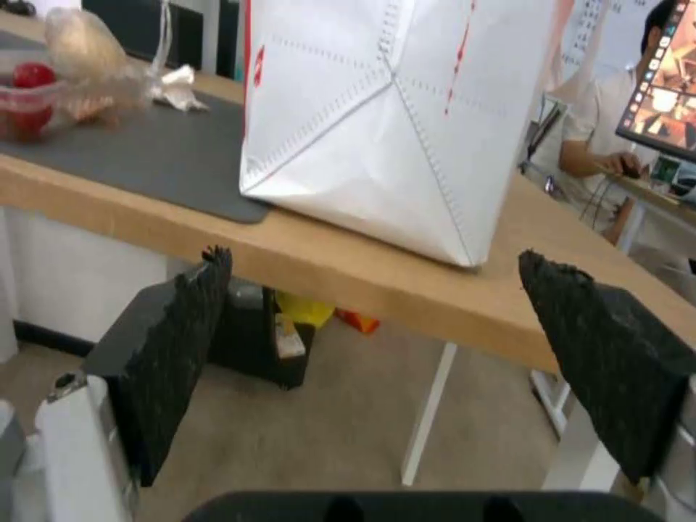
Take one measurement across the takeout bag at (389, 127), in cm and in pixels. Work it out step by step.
Real span ≈ 21.6 cm
Opposite edges: (245, 122), (523, 133)
Span in the image = √((523 - 245)² + (133 - 122)²) = 278 px
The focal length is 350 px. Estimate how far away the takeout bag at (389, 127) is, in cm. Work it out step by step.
Distance from the camera = focal length × real span / span in the image = 350 × 21.6 / 278 = 27.2 cm
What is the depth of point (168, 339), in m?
0.086
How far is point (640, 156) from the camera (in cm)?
136.4
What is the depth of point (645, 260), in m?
1.316
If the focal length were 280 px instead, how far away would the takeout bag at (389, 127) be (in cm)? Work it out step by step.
Distance from the camera = focal length × real span / span in the image = 280 × 21.6 / 278 = 21.8 cm
